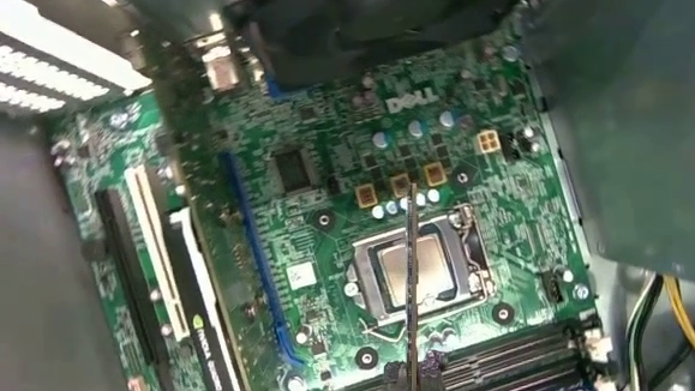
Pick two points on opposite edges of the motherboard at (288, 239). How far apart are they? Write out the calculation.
Actual span ~ 24.8 cm
Edge pixels: (87, 257), (570, 214)
Span in the image = sqrt((570 - 87)**2 + (257 - 214)**2) = 485 px
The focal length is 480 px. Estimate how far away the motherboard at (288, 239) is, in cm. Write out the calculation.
Depth = focal length * actual span / span in the image = 480 * 24.8 / 485 = 24.5 cm
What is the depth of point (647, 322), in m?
0.244
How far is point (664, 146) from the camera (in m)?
0.174
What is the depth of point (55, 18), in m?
0.149
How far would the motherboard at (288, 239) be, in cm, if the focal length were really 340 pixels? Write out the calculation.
Depth = focal length * actual span / span in the image = 340 * 24.8 / 485 = 17.4 cm
